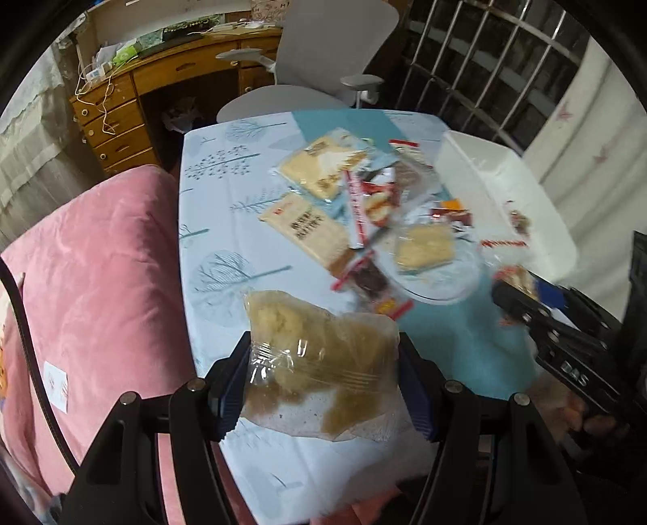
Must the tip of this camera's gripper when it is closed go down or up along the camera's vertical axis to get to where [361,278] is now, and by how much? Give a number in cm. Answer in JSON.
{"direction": "up", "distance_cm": 2.9}

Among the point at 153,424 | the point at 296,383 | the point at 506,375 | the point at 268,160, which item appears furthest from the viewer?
the point at 268,160

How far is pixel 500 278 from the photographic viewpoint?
0.525ft

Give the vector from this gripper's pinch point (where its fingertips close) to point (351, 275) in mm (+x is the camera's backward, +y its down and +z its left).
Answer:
(-150, -33, -34)

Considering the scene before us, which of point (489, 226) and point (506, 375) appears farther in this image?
point (489, 226)

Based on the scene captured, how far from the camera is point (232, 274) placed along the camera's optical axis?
287 mm

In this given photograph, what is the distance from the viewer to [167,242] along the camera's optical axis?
52.0 centimetres

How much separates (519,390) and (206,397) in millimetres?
412

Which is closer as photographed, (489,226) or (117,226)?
(489,226)

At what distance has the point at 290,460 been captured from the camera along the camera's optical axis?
205 millimetres

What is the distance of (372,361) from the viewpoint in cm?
10.6

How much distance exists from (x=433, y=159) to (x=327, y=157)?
260mm

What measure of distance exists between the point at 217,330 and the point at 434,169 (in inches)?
18.21

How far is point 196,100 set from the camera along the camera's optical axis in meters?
1.166

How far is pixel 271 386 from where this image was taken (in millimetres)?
96

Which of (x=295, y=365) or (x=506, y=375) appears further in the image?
(x=506, y=375)

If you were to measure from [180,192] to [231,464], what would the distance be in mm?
382

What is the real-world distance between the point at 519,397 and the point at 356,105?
41.86 inches

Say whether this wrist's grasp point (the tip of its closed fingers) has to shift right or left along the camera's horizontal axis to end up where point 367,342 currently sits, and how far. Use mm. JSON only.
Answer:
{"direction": "right", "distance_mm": 21}

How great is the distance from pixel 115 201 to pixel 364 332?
26.34 inches

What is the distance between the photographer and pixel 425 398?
0.230 feet

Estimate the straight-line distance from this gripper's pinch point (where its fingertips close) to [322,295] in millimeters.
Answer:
160

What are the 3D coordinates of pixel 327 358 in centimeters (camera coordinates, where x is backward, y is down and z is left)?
(-10.0, 3.5, -0.2)

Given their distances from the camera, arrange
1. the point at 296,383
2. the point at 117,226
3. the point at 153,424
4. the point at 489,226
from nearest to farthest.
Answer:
the point at 153,424 < the point at 296,383 < the point at 489,226 < the point at 117,226

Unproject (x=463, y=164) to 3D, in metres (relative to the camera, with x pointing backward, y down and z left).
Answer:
(-0.338, -0.184, -0.236)

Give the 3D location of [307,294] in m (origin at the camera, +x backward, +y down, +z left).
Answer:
(-0.289, 0.024, 0.016)

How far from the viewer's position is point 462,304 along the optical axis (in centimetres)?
30.9
